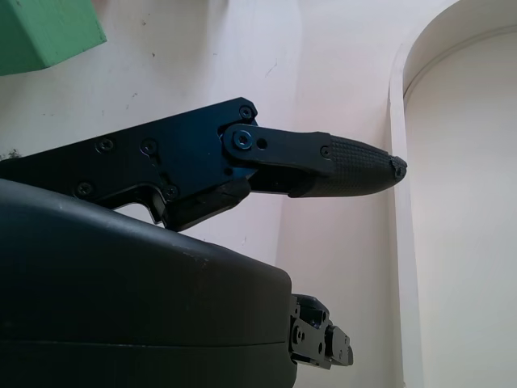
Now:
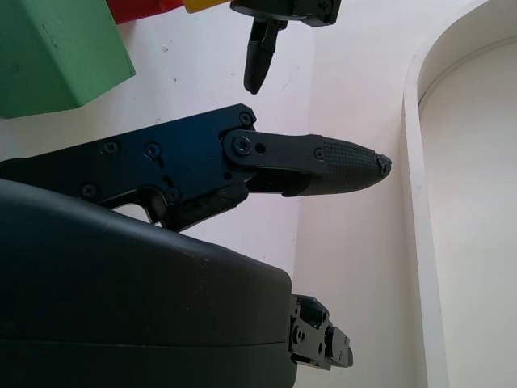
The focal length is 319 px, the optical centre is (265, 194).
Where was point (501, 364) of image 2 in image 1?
[472, 345]
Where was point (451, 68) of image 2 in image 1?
[437, 59]
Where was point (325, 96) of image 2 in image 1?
[313, 84]
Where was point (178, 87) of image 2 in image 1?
[156, 63]
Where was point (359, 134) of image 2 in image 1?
[346, 123]
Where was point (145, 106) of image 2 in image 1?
[121, 79]
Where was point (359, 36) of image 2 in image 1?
[348, 24]
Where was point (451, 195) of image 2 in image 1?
[433, 184]
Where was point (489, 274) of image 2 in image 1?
[465, 260]
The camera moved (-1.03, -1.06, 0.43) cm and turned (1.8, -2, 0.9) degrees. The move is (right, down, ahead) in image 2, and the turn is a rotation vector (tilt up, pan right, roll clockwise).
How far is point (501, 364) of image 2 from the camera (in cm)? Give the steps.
In image 1: (472, 345)
Lens distortion: small
With the camera's turn undone = (472, 345) rotated by (-1.8, 2, -0.9) degrees = (494, 358)
Shift in x = 494 − 501 = -7 px, too small to triangulate
Depth ≈ 66.8 cm
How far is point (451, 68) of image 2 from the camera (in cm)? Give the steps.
In image 1: (437, 59)
Lens distortion: small
With the camera's turn undone = (437, 59) rotated by (-1.8, 2, -0.9) degrees = (447, 65)
Shift in x = 447 − 451 = -4 px, too small to triangulate
Depth ≈ 103.6 cm
